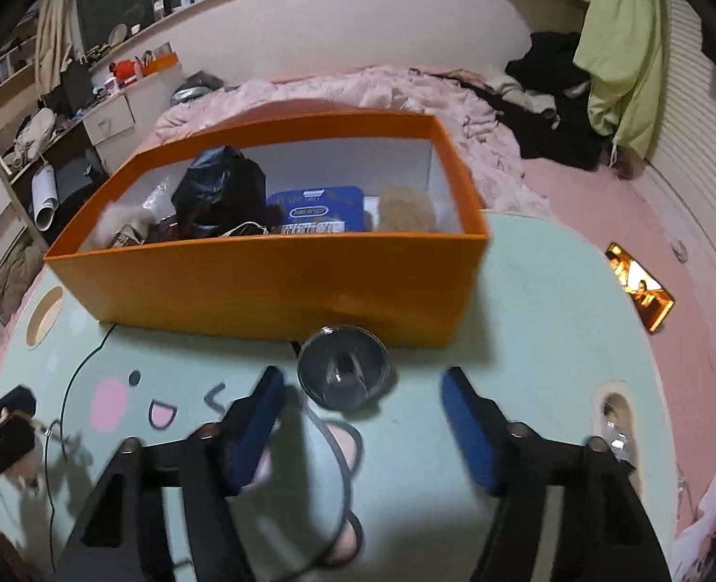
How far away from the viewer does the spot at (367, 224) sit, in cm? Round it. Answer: 16 cm
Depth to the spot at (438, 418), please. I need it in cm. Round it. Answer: 11 cm
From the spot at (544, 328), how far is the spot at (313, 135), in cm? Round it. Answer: 18 cm
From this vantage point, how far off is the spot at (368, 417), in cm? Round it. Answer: 12 cm
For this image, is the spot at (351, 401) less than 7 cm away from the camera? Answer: nope
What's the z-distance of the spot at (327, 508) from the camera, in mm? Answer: 92 mm
